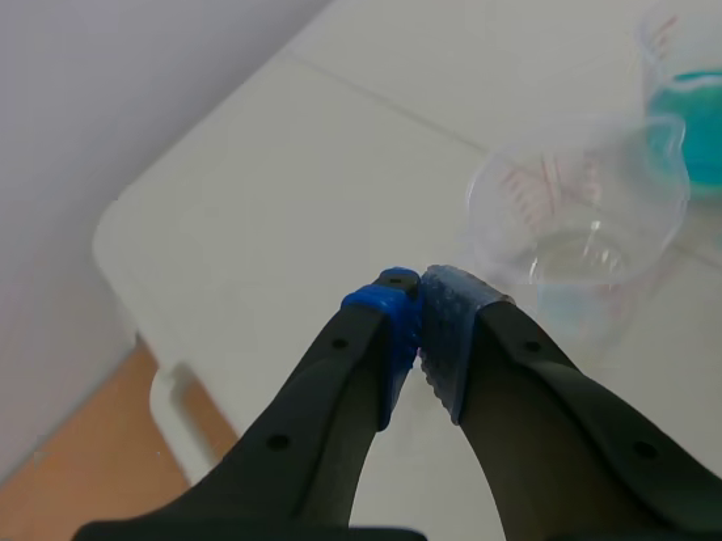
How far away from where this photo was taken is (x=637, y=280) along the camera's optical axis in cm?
28.7

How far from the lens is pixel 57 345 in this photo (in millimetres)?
643

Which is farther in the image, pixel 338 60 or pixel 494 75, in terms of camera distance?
pixel 338 60

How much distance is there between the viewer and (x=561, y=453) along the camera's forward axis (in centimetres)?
7.0

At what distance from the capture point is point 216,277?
419 millimetres

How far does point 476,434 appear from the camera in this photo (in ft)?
0.333

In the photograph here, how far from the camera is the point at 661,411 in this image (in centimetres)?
25.2

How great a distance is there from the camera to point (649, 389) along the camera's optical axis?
25.9 cm

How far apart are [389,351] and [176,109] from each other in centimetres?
56.7

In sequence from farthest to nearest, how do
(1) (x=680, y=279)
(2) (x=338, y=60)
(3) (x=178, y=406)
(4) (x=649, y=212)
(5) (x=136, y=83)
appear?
(5) (x=136, y=83) > (2) (x=338, y=60) > (3) (x=178, y=406) > (4) (x=649, y=212) > (1) (x=680, y=279)

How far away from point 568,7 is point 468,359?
426 millimetres

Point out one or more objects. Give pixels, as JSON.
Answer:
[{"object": "clear beaker", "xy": [578, 229]}]

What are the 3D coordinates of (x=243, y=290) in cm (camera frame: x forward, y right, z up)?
(40.1, -9.1, -1.5)

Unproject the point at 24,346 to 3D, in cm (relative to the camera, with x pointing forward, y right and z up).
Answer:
(61.6, -40.0, -9.0)

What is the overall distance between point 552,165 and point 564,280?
0.097 metres

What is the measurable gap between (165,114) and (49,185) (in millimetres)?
144

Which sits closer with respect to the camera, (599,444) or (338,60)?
(599,444)

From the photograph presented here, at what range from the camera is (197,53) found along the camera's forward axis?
1.883ft
